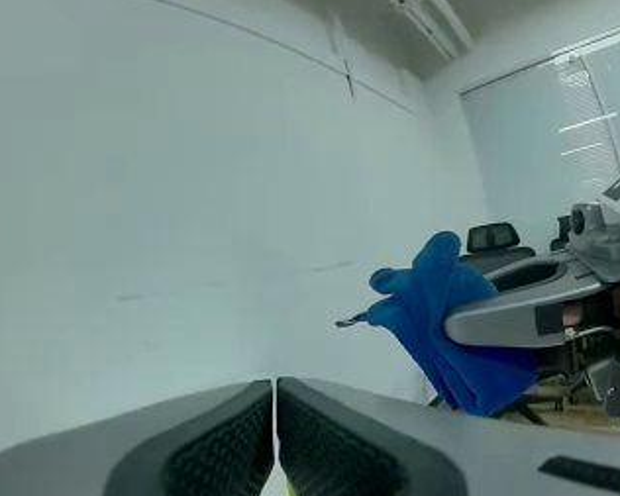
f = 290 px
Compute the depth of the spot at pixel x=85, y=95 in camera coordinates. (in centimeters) Around 64.5 centimeters.
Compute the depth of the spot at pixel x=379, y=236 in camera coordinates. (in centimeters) Around 157.0 centimeters.
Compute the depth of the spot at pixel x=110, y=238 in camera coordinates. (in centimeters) Around 67.6 centimeters.
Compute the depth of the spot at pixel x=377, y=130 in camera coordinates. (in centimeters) Around 175.4 centimeters.
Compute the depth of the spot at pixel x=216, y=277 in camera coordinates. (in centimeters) Around 88.8 centimeters.
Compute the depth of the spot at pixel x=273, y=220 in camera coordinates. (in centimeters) Around 108.3 centimeters.
